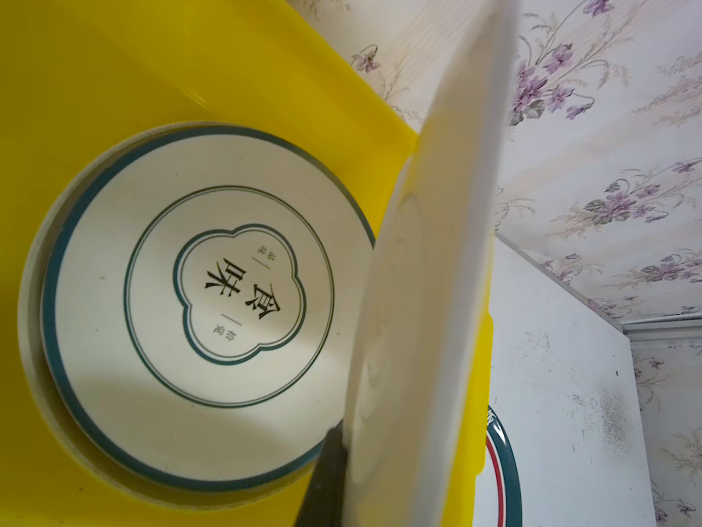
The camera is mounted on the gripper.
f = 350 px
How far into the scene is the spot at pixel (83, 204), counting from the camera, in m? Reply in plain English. The z-distance from the camera to the spot at pixel (83, 204) is 0.162m.
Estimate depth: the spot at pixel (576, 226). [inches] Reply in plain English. The depth of the spot at pixel (576, 226) is 19.0in.
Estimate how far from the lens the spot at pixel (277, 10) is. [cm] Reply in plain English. The depth of the spot at pixel (277, 10) is 17.2cm.
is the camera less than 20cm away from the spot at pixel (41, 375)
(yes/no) yes
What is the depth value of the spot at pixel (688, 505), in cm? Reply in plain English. The depth of the spot at pixel (688, 505) is 63.0cm.
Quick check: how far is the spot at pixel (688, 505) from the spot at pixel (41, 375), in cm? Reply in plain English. The Euclidean distance from the spot at pixel (688, 505) to the spot at pixel (41, 375) measures 94.4cm.
